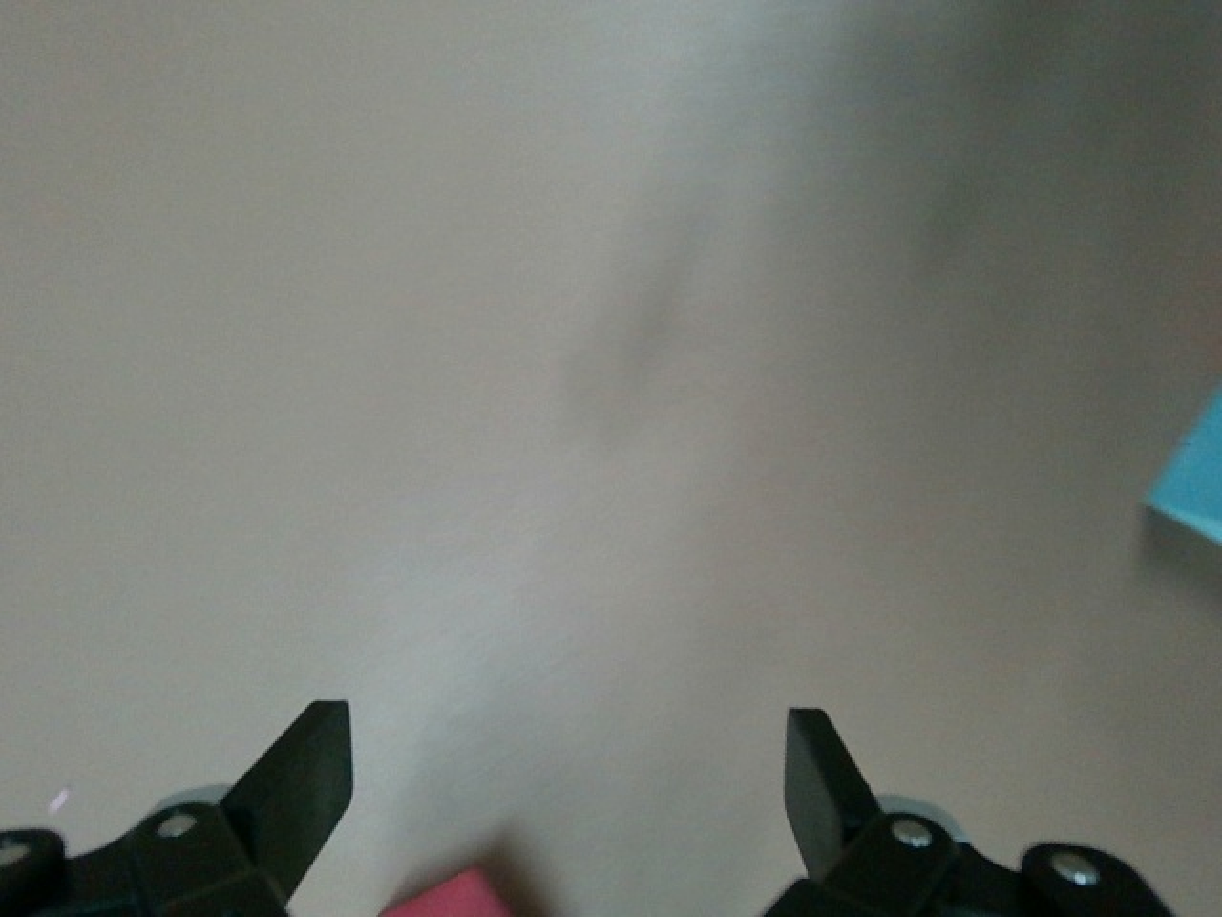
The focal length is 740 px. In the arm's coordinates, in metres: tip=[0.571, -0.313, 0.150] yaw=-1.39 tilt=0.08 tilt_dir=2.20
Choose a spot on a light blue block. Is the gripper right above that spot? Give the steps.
Light blue block: pixel (1186, 495)
Going straight down, the gripper lands at: (618, 567)
Offset right in the picture ≈ 0.220 m
Offset up in the picture ≈ 0.031 m
Picture right, in the arm's axes = (cos(yaw), sin(yaw)) = (cos(-1.39), sin(-1.39)) = (0.180, -0.984)
Picture up, in the arm's axes = (-sin(yaw), cos(yaw)) = (0.984, 0.180)
Move = offset right · picture right + offset up · picture up = 0.220 · (0.180, -0.984) + 0.031 · (0.984, 0.180) = (0.070, -0.211) m
Goal = tip + move = (0.571, -0.313) + (0.070, -0.211) = (0.641, -0.524) m
Distance to move = √(0.070² + (-0.211)²) = 0.222 m
Lined up (within 0.02 m)? 0.222 ≥ 0.02, so no
